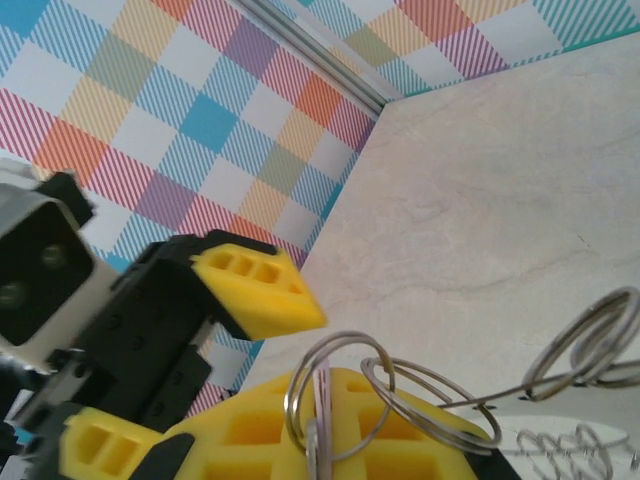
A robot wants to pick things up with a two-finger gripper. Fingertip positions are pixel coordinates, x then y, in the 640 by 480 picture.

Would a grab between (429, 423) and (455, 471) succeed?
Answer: No

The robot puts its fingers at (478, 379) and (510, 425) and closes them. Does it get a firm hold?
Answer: Yes

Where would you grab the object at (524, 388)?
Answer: [[466, 414], [470, 380]]

